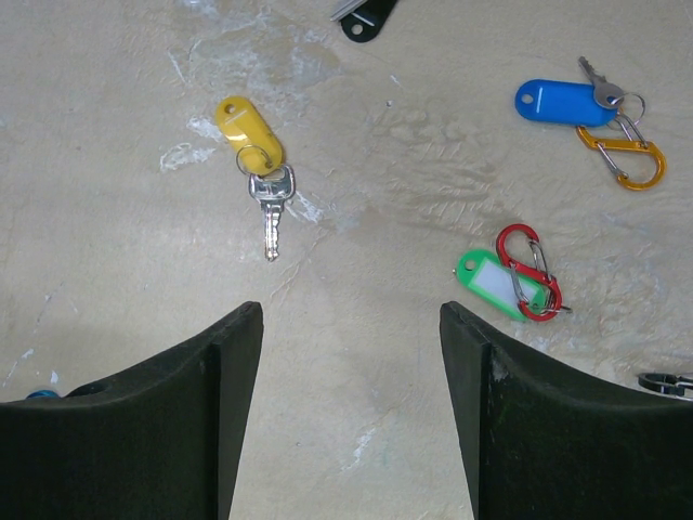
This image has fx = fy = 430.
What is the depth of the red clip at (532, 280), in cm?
21.7
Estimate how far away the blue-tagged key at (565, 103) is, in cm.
22.0
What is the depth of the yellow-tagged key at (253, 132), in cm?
23.2
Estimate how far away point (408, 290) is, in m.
0.23
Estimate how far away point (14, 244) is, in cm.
25.2
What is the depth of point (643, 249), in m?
0.22
